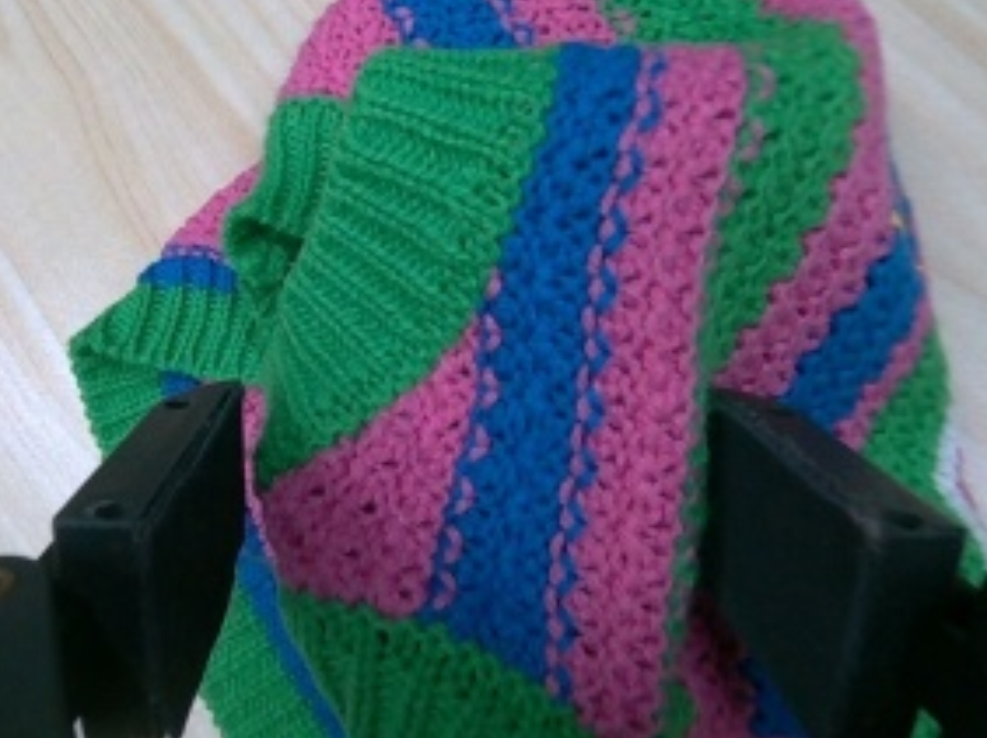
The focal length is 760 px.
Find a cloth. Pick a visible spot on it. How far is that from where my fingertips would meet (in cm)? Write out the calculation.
Where the fingertips would meet: at (451, 421), depth ≈ 11.2 cm
Cloth: at (526, 309), depth ≈ 8.5 cm
Forward = object depth − fingertip depth = 8.5 − 11.2 = -2.7 cm
Right of the fingertips ≈ 0.6 cm
Down from the fingertips ≈ -1.4 cm
Distance = √(forward² + right² + down²) = √((-2.7)² + 0.6² + (-1.4)²) = 3.1 cm
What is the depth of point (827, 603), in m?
0.070
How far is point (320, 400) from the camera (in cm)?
9.2
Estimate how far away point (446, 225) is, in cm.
8.8
